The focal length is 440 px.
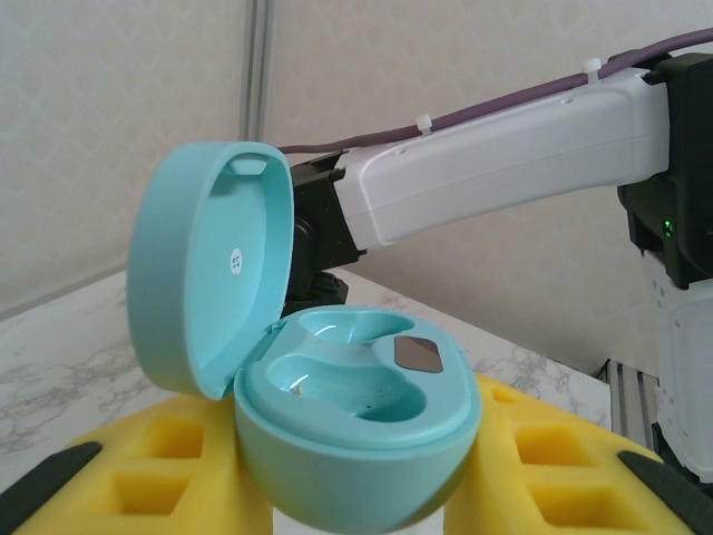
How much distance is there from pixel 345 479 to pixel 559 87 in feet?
0.827

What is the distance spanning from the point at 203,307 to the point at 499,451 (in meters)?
0.056

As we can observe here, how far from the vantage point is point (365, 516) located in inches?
2.49

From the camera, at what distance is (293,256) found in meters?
0.260

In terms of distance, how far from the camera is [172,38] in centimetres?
61.9

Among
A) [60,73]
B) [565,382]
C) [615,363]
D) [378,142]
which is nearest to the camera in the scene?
[378,142]

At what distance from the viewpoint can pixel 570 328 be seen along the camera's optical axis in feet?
2.316

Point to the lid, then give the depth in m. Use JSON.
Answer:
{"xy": [212, 268], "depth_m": 0.086}

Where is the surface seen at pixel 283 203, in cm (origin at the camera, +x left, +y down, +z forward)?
(1.8, -1.6, 10.8)

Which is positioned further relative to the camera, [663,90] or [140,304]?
[663,90]

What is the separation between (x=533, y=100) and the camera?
24.3 centimetres

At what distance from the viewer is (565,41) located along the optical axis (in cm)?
57.4

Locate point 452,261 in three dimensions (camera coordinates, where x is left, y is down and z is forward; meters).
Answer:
(-0.172, -0.009, 0.758)

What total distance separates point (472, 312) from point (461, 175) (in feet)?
1.845

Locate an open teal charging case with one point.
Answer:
[357,412]

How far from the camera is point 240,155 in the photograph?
0.080 metres

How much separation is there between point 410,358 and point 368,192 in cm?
18.6

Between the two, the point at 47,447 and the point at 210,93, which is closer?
the point at 47,447

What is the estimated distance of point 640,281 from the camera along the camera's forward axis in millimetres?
635
